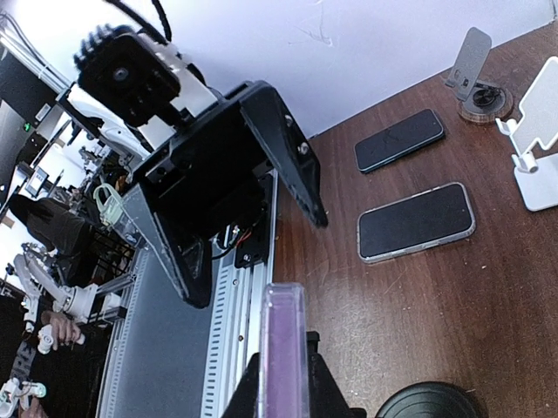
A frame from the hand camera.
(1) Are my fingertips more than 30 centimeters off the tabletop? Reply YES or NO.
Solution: NO.
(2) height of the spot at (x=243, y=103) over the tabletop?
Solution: 26.8 centimeters.
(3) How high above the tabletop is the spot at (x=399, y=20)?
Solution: 10.1 centimeters.
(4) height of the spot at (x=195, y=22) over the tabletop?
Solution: 31.2 centimeters.
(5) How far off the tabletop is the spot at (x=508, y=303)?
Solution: 0.0 centimeters.
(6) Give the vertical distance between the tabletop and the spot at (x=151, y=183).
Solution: 27.2 centimeters.
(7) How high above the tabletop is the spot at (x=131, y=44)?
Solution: 33.2 centimeters.
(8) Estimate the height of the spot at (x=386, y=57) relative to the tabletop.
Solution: 4.5 centimeters.
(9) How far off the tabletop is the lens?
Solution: 31.9 centimeters.
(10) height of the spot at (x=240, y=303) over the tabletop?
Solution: 0.0 centimeters.
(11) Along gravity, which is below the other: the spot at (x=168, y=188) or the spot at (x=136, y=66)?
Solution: The spot at (x=168, y=188).
